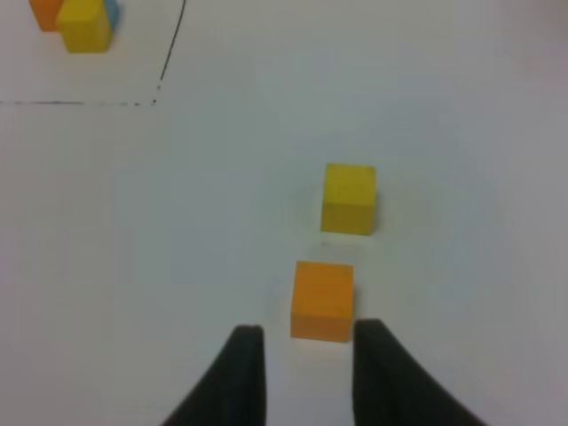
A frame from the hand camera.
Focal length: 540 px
forward TCP travel left to the yellow block near (x=349, y=198) (mm) = 285
lateral gap from the jaws to the yellow block near (x=349, y=198) (mm) = 55 to the right
the orange block near (x=323, y=301) lateral position vs fingertips (mm) = 29 to the right
forward gap from the gripper tips along the gripper's pointing direction to the orange block near (x=323, y=301) (mm) = 212
